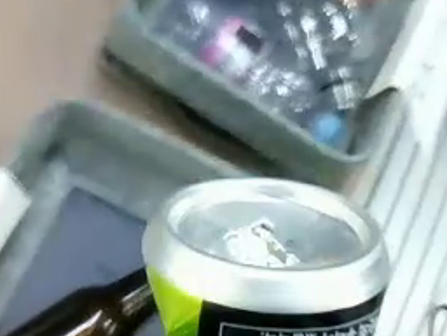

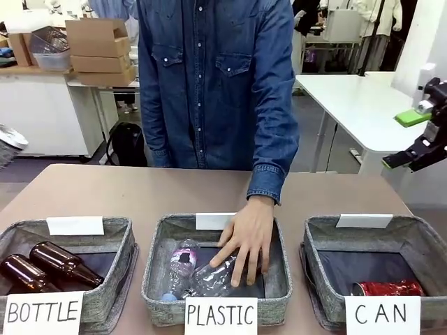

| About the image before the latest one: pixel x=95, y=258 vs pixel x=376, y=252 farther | Pixel x=95, y=258. |
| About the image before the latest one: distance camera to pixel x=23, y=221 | 44.3 centimetres. |
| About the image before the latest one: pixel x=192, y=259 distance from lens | 10.8 centimetres. |
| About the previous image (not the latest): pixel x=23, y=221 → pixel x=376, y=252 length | 37.3 centimetres. |
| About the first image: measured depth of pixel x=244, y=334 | 10.5 centimetres. |
